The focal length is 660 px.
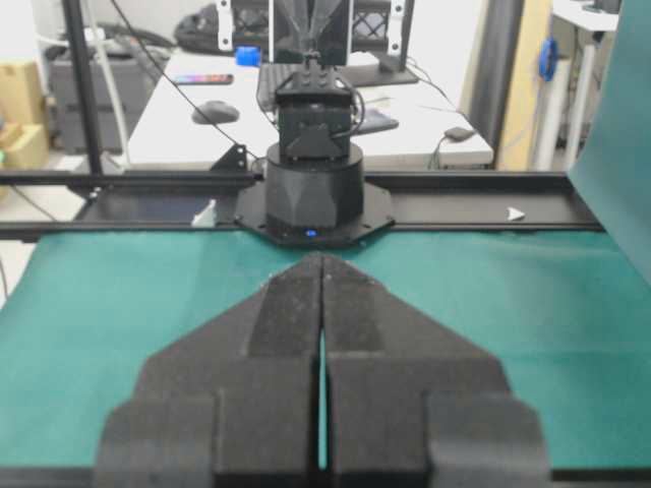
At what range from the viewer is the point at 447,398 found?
84mm

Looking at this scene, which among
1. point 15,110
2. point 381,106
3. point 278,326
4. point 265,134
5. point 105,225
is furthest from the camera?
point 15,110

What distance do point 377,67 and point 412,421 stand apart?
1.519 metres

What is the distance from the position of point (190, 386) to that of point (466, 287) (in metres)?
0.644

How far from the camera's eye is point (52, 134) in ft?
11.851

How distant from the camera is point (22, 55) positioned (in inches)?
134.21

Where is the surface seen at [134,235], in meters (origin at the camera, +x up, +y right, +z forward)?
(0.022, -0.223, 0.789)

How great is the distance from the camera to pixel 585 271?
2.409ft

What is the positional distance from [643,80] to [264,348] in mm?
697

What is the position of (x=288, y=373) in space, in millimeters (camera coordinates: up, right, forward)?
(-17, -5, 92)

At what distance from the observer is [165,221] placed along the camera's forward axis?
819 millimetres

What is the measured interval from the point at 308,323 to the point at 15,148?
350.2 cm

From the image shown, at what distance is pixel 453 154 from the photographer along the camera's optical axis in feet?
3.625

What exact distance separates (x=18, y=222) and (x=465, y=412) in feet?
2.707

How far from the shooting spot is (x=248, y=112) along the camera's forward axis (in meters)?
1.231

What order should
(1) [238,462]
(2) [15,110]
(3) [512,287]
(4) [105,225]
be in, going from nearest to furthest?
(1) [238,462] < (3) [512,287] < (4) [105,225] < (2) [15,110]

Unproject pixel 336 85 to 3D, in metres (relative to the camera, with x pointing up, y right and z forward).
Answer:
(0.186, 0.016, 0.732)

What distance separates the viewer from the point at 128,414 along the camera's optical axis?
80 millimetres

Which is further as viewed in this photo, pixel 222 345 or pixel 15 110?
pixel 15 110

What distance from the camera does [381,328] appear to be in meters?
0.107

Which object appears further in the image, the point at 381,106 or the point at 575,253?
the point at 381,106

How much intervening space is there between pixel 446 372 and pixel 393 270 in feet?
2.118

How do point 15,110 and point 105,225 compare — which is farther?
point 15,110
